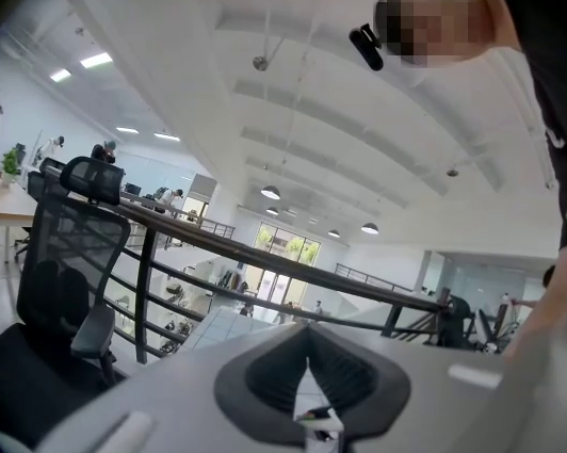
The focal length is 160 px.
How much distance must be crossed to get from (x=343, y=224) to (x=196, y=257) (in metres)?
5.653

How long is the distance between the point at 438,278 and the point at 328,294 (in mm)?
3788

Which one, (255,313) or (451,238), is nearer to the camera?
(451,238)

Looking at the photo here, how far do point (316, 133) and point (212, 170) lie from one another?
8.937 feet

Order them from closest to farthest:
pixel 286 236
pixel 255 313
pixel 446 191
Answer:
pixel 446 191, pixel 255 313, pixel 286 236

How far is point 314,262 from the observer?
629.8 cm

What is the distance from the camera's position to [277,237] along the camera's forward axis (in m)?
6.383

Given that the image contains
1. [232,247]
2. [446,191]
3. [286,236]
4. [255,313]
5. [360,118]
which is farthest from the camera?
[286,236]

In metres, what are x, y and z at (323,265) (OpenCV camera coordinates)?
(1.637, 1.622, 6.319)

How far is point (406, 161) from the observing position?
2877mm

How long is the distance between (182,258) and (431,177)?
635.7 centimetres

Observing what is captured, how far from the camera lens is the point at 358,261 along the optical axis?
217.71 inches

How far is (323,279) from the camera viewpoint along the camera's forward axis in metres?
0.706

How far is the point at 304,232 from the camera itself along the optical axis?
6.431 meters

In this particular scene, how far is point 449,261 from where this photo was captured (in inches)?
129.13

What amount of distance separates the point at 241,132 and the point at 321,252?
5069 millimetres

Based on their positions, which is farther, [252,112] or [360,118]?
[252,112]

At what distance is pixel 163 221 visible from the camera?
665 mm

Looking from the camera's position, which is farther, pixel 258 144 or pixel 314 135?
pixel 258 144

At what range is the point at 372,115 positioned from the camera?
92.46 inches

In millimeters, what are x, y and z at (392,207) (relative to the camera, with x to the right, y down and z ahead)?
(3616, -717, 4659)

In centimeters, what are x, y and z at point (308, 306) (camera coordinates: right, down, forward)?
(95.1, 316.6, 581.1)

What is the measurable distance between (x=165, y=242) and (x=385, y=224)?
6567mm
